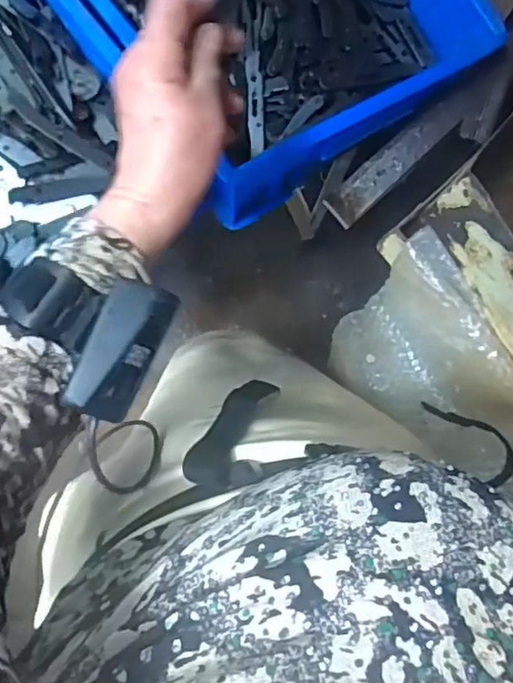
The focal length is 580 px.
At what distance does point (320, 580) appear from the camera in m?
0.176

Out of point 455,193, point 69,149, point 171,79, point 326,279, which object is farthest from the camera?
point 326,279

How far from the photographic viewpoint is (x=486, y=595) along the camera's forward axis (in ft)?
0.588

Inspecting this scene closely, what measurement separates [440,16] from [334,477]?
20.64 inches

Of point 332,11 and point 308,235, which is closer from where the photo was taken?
point 332,11

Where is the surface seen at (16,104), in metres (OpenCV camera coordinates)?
(-0.213, -0.214, 0.536)

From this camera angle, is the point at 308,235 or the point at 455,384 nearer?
the point at 455,384

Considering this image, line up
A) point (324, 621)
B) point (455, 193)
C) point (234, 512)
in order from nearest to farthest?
point (324, 621) < point (234, 512) < point (455, 193)

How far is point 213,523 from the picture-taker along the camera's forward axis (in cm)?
21.6

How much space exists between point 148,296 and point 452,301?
0.334 meters

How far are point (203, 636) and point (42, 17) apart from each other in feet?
1.884

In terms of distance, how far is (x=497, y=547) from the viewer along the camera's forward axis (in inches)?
7.59

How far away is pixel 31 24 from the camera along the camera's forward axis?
55.0cm

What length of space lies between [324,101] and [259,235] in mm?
708

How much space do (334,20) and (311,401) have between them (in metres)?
0.391

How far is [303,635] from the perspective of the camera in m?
0.165

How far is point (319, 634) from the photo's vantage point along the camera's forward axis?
16.4 cm

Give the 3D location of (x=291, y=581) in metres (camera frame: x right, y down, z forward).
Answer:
(0.011, 0.072, 0.175)

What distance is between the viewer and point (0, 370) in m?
0.288

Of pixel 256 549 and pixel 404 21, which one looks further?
pixel 404 21

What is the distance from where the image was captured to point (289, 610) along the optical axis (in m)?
0.170

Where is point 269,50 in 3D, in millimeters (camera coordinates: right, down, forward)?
(15, -300, 591)

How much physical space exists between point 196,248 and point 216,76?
3.095 ft
